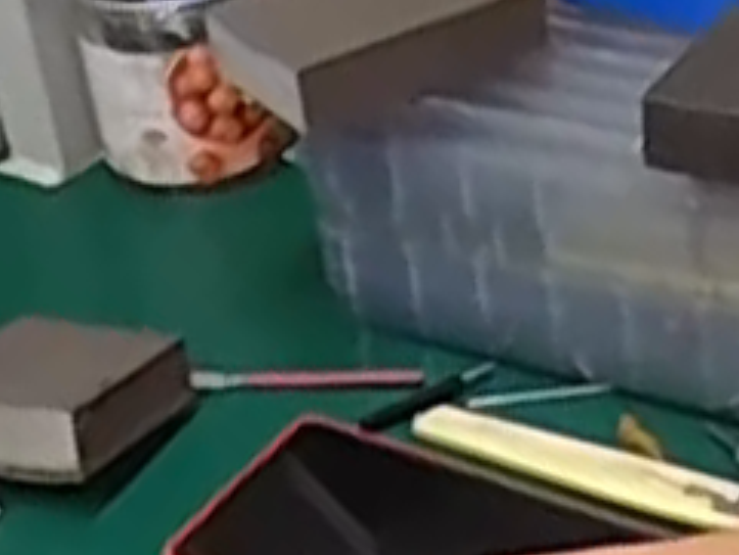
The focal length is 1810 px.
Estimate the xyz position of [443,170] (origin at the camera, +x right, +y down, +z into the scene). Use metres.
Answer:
(0.024, -0.036, 0.604)

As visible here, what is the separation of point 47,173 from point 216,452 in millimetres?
196

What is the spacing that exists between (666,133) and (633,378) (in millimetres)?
104

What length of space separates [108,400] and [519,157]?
15.3cm

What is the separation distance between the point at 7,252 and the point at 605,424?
309mm

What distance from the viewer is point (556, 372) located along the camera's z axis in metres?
0.629

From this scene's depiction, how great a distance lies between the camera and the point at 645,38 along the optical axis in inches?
24.70

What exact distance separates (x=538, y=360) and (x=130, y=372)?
137 millimetres

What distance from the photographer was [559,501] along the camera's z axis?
1.887 feet

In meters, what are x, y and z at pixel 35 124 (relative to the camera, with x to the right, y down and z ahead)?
(-0.138, -0.065, 0.777)

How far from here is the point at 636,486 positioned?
56.8 centimetres

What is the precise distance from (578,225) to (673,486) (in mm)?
88

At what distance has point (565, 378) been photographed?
0.626 meters

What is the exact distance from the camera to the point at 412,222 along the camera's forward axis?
0.622 m

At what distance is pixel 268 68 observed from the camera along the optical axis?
59.1 cm

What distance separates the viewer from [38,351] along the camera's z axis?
24.85 inches

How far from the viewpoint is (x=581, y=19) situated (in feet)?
2.122

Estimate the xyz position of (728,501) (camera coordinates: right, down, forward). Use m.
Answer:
(0.110, 0.069, 0.553)
